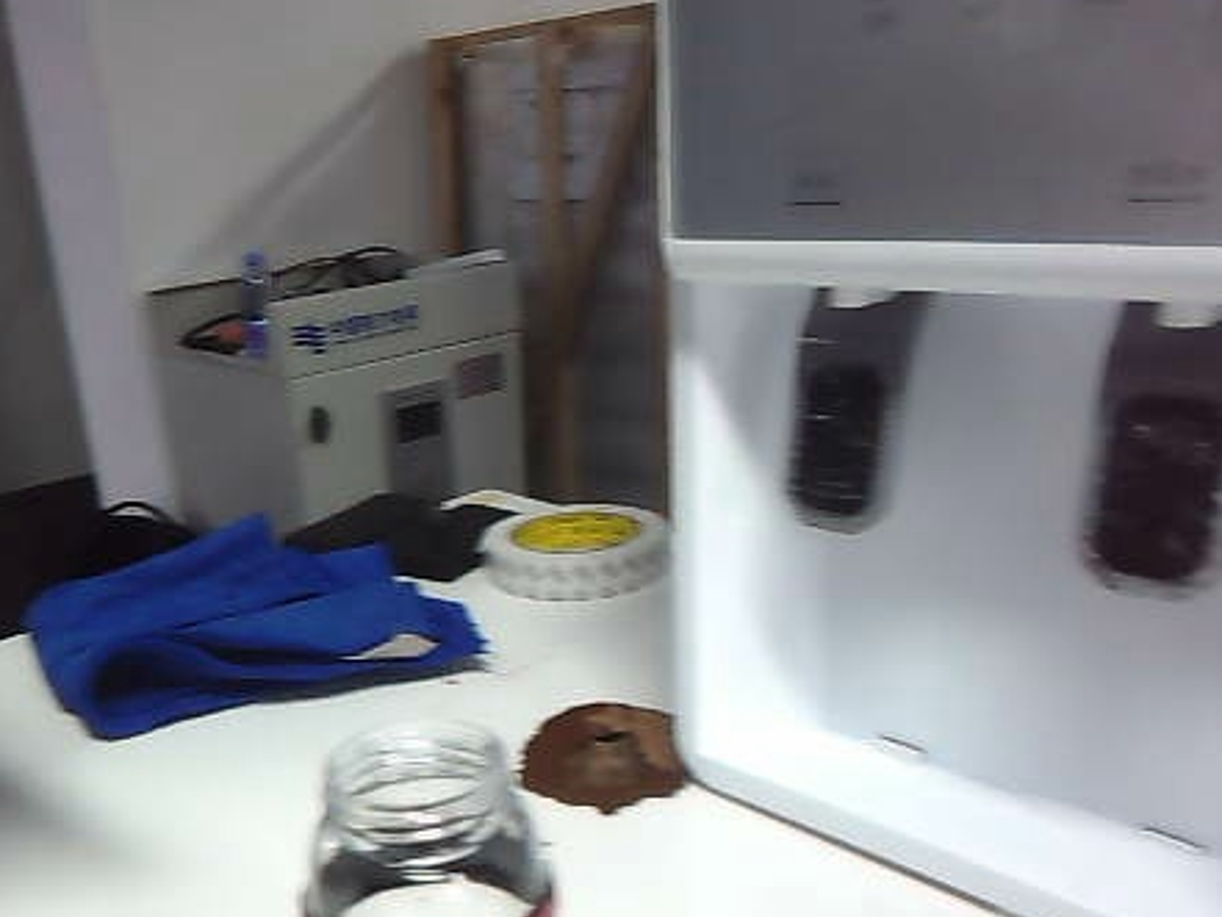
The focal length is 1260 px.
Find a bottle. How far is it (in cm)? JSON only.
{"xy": [428, 851], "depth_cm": 29.6}
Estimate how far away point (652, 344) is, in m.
2.006
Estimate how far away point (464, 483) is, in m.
2.103
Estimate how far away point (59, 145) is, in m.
2.186
